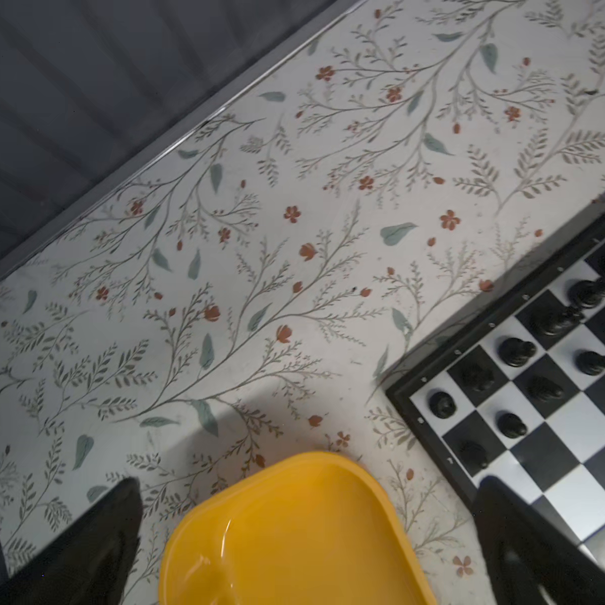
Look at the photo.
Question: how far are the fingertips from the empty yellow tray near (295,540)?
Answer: 8.3 in

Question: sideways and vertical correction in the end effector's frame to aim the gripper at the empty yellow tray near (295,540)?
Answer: left: 0.3 in and down: 7.3 in

